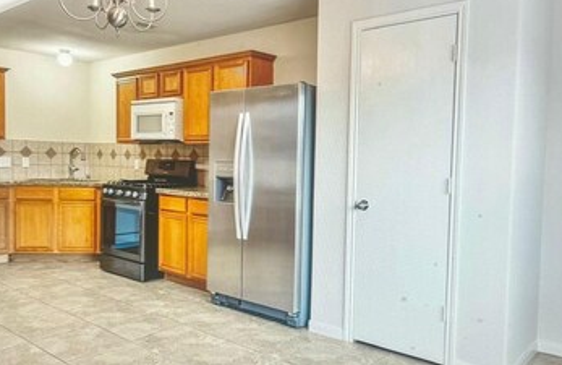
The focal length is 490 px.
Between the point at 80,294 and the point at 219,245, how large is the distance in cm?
136

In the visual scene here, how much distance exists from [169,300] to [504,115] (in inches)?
121

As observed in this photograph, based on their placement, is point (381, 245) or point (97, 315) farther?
point (97, 315)

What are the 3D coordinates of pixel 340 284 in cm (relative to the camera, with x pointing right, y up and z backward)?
(42, -70, -347)

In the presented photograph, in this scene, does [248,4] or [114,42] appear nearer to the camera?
[248,4]

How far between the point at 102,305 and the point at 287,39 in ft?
9.51

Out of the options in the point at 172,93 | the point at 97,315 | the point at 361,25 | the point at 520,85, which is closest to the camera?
the point at 520,85

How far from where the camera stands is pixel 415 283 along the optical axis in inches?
122

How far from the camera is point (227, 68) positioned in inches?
187

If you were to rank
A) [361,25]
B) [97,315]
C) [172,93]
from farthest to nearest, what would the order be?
[172,93], [97,315], [361,25]

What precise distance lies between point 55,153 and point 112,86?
3.85 feet

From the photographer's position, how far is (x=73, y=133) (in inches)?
262

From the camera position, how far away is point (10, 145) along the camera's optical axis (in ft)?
19.9

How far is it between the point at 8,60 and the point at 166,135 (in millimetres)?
2518

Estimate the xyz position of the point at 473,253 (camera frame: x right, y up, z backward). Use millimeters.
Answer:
(1118, -405, -2879)

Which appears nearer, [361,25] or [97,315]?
[361,25]

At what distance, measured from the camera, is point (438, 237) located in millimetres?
2992

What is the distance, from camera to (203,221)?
4.56 metres

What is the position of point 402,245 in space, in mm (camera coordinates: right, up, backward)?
(770, -392, -3140)

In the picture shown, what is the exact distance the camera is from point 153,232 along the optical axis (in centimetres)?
497

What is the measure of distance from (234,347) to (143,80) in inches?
139

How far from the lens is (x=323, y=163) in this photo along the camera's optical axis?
3.55m

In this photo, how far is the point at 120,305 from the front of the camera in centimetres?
412
